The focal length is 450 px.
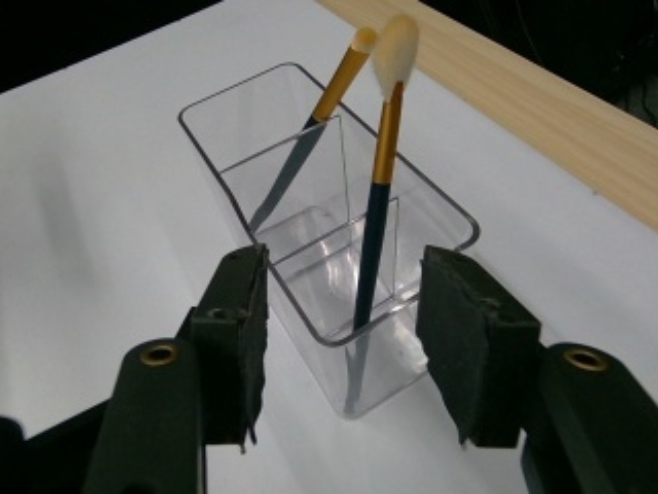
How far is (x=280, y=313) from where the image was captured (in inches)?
9.38

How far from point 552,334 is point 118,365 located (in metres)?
0.224

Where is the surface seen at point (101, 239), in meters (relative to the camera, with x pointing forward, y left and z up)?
(0.289, 0.152, 0.005)

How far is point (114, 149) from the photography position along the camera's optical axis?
13.53 inches

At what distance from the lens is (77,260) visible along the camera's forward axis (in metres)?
0.281

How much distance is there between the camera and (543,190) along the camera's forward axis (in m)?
0.279

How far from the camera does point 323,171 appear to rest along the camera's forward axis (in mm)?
214

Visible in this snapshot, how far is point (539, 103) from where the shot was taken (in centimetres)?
35.7

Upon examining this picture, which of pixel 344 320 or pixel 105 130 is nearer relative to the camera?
pixel 344 320

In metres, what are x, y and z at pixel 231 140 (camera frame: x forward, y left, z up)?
(0.216, 0.048, 0.052)

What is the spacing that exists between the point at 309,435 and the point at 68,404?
128 millimetres

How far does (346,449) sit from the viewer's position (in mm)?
201

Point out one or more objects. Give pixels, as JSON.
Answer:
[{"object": "clear organizer", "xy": [276, 132]}]

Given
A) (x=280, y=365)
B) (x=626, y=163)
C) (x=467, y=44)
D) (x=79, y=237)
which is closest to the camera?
(x=280, y=365)

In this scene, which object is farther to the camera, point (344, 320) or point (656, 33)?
point (656, 33)

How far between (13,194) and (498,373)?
1.221ft

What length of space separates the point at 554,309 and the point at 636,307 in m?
0.038

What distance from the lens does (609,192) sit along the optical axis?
0.300 m
